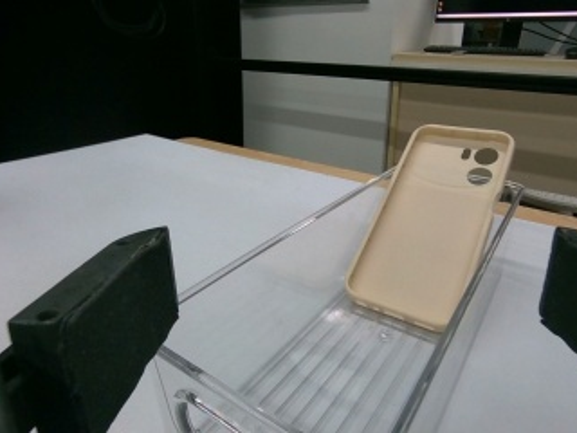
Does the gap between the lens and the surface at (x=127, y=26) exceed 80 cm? Yes
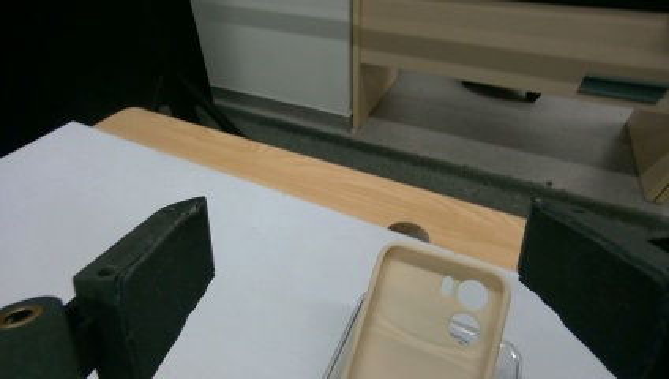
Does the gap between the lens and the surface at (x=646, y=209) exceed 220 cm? No
